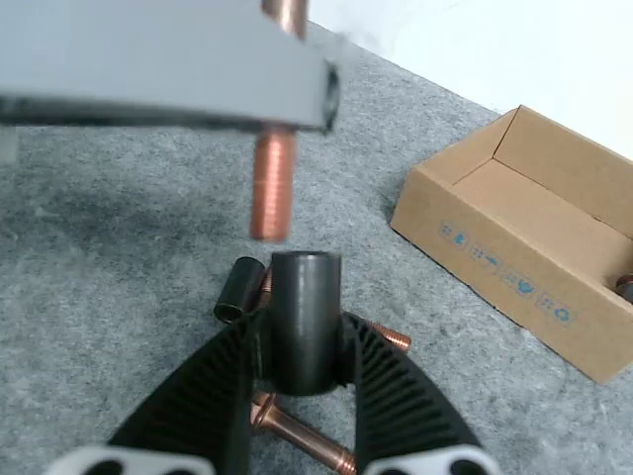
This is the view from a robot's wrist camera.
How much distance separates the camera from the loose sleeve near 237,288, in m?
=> It's roughly 0.231 m from the lens.
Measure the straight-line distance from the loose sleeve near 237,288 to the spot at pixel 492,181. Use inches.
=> It's about 9.1 in.
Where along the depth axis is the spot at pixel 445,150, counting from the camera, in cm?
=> The camera is 28.7 cm from the spot at pixel 445,150.
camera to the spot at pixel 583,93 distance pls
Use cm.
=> It's roughly 39.8 cm from the lens.
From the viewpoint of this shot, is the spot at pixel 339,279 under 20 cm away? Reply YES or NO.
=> YES.
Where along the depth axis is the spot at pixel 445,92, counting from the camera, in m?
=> 0.462 m.
